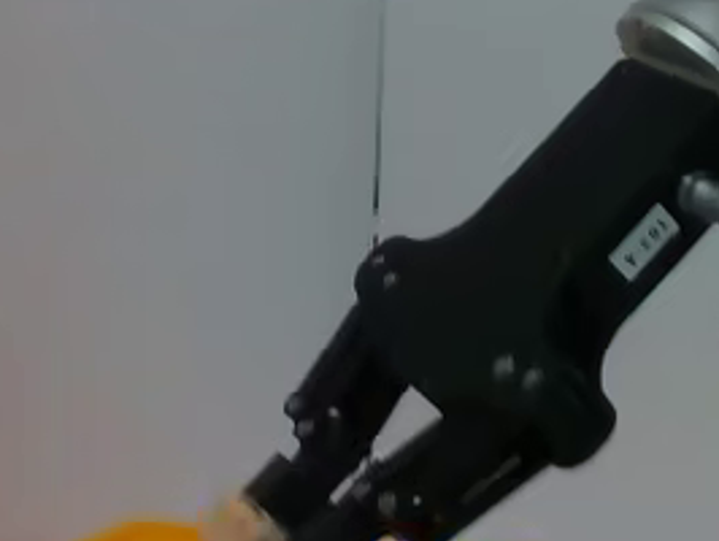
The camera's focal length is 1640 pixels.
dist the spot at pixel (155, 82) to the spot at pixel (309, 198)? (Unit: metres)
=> around 0.153 metres
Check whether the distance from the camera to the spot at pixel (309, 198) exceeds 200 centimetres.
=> no
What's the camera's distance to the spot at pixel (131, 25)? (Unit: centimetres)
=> around 73.2 centimetres
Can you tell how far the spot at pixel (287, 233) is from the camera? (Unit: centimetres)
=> around 86.4 centimetres
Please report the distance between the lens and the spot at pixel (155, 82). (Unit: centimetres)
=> around 75.2 centimetres
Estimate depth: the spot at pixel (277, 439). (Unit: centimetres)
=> around 87.1 centimetres
